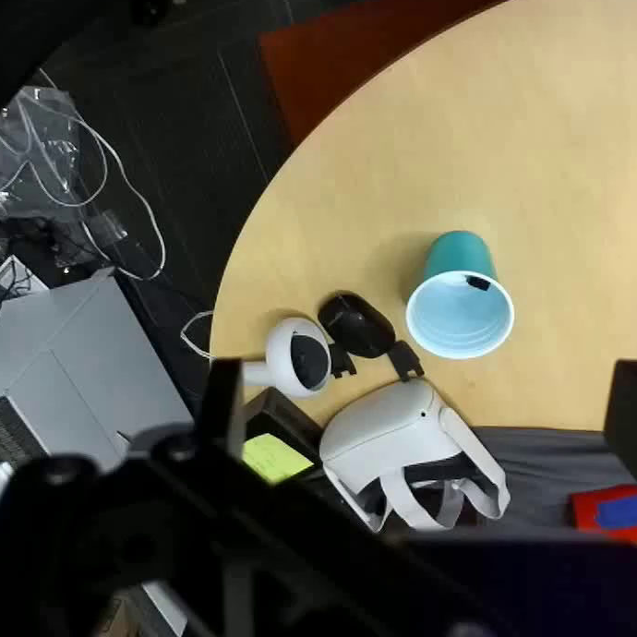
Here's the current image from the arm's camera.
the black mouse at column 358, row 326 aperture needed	57 mm
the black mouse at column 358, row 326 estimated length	89 mm
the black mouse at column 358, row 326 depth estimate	735 mm
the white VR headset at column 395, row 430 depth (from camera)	741 mm
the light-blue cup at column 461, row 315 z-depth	670 mm
